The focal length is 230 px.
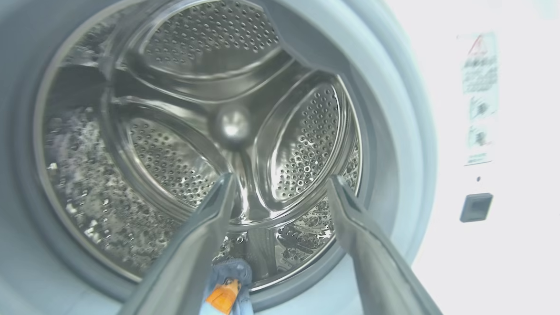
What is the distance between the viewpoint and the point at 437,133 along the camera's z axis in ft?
0.44

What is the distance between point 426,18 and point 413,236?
0.437ft

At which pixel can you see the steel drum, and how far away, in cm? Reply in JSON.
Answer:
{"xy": [198, 122], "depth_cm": 16.9}

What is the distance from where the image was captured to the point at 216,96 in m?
0.17

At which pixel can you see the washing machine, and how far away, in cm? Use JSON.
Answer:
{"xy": [412, 131], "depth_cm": 12.9}

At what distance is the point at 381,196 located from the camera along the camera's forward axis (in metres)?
0.15

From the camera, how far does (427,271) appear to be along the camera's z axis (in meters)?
0.17

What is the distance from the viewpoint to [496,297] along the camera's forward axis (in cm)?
16.1

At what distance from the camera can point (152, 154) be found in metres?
0.19

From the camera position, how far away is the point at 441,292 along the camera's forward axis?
174mm

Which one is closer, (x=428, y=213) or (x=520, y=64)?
(x=520, y=64)

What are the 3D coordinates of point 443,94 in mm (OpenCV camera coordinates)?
(91, -35, 126)

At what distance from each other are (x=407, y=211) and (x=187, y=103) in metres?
0.16

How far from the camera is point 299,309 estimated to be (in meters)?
0.19

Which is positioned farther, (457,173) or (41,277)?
(41,277)

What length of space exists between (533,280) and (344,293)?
0.456ft

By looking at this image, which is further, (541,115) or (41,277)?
(41,277)

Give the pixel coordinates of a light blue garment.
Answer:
[228,285]

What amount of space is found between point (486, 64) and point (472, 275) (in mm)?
149

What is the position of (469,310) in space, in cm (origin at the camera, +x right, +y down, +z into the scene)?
(14.4, 11.7, 16.9)
